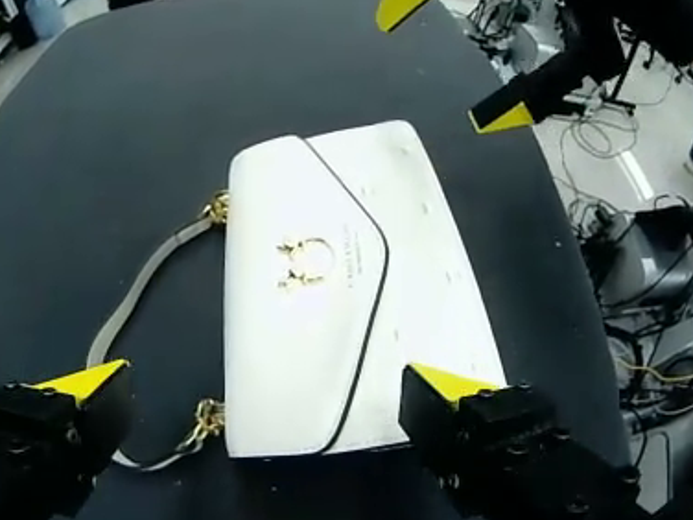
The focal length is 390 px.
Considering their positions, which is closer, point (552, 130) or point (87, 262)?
point (87, 262)

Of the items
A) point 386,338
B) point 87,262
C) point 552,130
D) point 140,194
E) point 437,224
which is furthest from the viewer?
point 552,130

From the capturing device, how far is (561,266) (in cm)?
27.2

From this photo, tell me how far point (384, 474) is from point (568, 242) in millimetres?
222

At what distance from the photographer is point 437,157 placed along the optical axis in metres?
0.321

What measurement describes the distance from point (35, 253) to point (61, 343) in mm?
98

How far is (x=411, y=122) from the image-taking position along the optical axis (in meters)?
0.344

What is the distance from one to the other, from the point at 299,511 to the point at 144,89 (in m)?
0.438

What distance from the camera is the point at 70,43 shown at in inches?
18.35

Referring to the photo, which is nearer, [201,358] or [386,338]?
[386,338]

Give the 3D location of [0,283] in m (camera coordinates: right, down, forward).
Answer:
(-0.293, 0.027, 0.239)

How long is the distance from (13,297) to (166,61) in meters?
0.336

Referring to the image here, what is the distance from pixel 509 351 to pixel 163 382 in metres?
0.222

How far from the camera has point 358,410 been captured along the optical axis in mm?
164

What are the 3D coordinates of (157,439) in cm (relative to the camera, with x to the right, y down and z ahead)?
(-10.7, 11.1, 19.7)

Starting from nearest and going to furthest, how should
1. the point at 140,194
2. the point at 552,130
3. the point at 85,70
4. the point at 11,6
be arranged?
the point at 140,194
the point at 85,70
the point at 552,130
the point at 11,6

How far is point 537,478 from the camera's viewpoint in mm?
57

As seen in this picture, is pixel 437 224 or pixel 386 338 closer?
pixel 386 338

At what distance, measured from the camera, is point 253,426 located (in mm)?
161

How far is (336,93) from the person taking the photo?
1.193 feet

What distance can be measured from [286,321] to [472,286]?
9.6 cm

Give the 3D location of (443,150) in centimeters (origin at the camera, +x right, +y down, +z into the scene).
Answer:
(8.7, -9.3, 32.6)

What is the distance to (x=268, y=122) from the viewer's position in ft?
1.109
